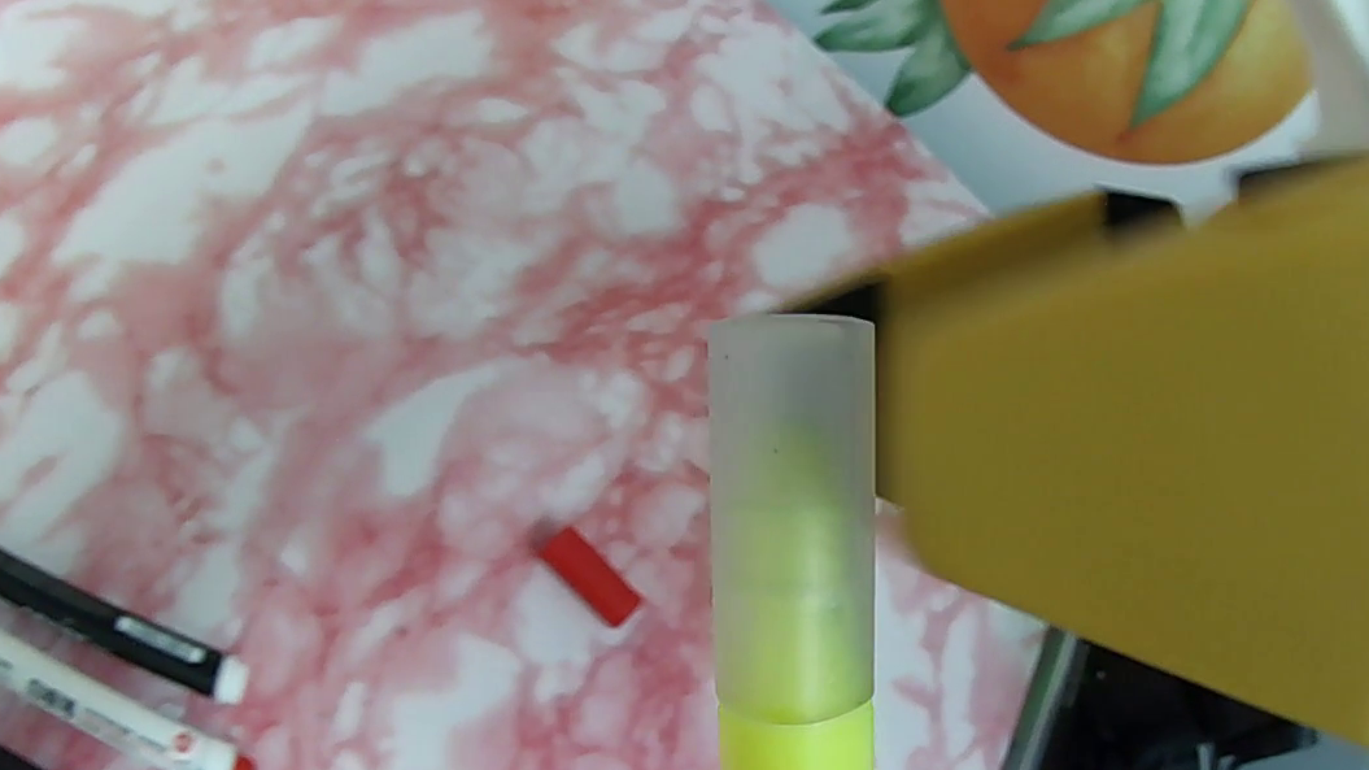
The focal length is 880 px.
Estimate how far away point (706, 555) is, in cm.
34.2
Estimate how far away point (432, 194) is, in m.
0.328
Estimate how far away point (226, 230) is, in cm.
26.8
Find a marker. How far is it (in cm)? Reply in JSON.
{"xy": [195, 756], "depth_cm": 19.5}
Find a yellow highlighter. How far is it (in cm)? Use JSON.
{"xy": [789, 378], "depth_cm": 7.4}
